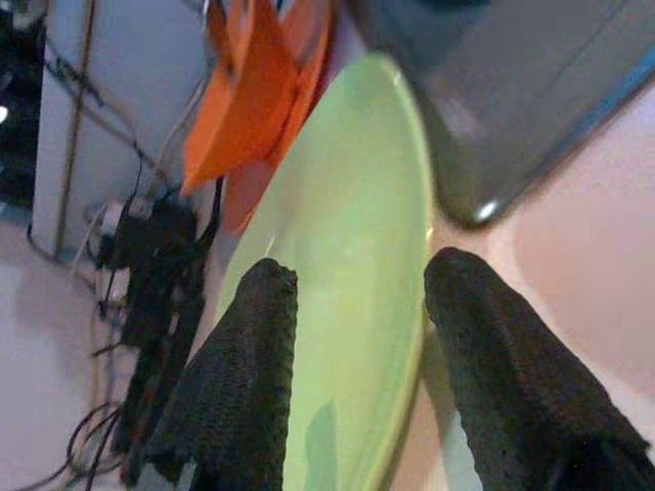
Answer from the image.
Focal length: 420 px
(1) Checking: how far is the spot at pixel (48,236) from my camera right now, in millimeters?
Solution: 691 mm
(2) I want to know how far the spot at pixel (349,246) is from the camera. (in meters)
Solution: 0.190 m
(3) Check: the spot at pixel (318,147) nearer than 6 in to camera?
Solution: no
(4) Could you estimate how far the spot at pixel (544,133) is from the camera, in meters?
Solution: 0.114 m
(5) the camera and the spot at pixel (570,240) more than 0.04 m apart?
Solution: yes
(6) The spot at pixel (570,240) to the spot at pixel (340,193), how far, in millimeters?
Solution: 125 mm
